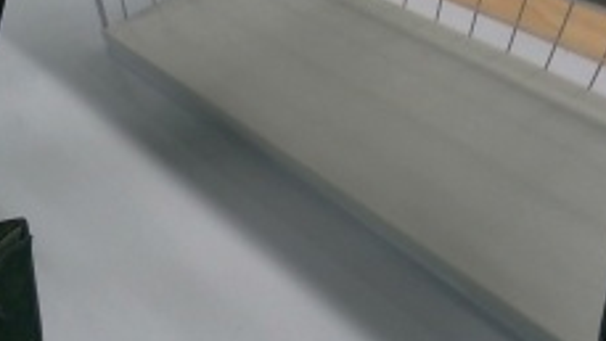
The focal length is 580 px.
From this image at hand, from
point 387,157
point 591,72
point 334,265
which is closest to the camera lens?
point 334,265

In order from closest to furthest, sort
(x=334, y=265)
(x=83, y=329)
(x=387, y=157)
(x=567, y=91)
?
1. (x=83, y=329)
2. (x=334, y=265)
3. (x=387, y=157)
4. (x=567, y=91)

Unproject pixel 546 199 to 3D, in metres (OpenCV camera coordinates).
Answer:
(0.113, 0.014, 0.275)

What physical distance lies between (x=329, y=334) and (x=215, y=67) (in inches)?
7.04

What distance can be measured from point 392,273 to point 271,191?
0.250ft

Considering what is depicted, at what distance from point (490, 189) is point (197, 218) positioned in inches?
5.63

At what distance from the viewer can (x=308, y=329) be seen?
0.799 feet

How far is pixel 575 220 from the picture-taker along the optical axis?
0.876ft

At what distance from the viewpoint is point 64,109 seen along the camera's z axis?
341 millimetres

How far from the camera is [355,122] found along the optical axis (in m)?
0.311

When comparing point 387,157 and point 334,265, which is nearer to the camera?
point 334,265

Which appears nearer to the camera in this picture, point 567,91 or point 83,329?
point 83,329

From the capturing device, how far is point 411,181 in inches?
11.11

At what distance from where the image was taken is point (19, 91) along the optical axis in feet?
1.152

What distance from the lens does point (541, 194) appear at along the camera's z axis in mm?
278

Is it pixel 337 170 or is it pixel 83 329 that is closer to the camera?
pixel 83 329

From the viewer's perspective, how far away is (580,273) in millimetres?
247

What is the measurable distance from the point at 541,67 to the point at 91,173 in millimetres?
262

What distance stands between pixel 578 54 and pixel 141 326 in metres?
0.313

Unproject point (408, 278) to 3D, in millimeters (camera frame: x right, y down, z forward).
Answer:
(48, 49, 262)

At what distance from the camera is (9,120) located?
33.3cm

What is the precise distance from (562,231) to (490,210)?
1.24 inches

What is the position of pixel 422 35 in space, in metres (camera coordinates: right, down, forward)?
(0.073, -0.084, 0.369)
